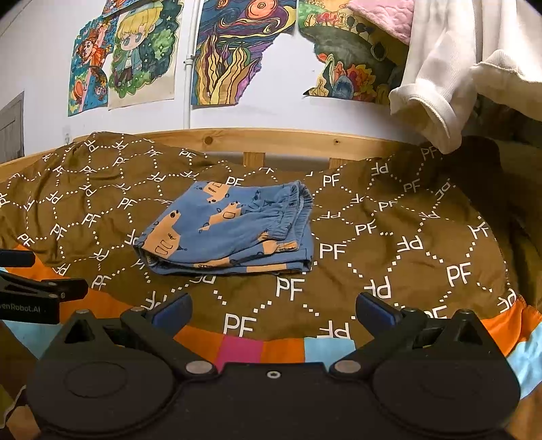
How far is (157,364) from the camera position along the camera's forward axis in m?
0.053

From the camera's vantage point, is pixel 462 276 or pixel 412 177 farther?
pixel 412 177

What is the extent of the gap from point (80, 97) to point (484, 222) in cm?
112.1

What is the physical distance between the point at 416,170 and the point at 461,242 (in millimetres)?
184

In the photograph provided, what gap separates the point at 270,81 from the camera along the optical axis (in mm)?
528

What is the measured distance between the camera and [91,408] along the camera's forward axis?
3.3cm

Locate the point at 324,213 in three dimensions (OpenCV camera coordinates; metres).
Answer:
(0.078, -0.034, 0.396)

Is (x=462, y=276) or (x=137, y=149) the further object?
(x=137, y=149)

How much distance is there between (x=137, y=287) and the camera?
272 millimetres

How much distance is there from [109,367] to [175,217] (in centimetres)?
28.9

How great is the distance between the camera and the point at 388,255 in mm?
274

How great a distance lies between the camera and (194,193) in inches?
14.64

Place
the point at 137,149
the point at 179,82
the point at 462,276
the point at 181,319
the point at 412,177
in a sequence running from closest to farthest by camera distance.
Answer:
the point at 181,319
the point at 462,276
the point at 412,177
the point at 137,149
the point at 179,82

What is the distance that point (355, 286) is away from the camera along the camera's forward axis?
10.33 inches

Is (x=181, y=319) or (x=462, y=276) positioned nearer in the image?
(x=181, y=319)

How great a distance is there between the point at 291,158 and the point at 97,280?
43.7cm

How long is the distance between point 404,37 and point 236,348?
1.747 ft

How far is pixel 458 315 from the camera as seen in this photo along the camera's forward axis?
0.074 metres

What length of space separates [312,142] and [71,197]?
0.491 metres

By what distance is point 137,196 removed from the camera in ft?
1.345

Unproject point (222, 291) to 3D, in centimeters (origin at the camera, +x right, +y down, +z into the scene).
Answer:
(-5.8, 6.3, 27.3)

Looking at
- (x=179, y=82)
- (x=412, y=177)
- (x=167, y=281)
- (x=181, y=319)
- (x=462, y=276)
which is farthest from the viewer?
(x=179, y=82)

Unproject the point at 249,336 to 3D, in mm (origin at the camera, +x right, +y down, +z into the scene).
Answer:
(-25, 104, 243)
